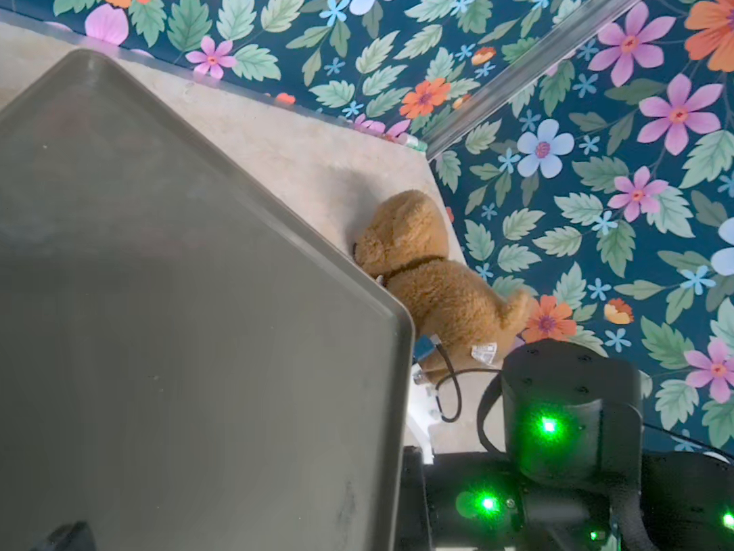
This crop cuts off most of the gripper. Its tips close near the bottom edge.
What forward advance puts the fingertips level with the brown plush dog, in centimetres?
=> 37.3 cm
How far left/right must the TCP travel to sit in line with the brown plush dog, in centimetres?
=> right by 15.4 cm
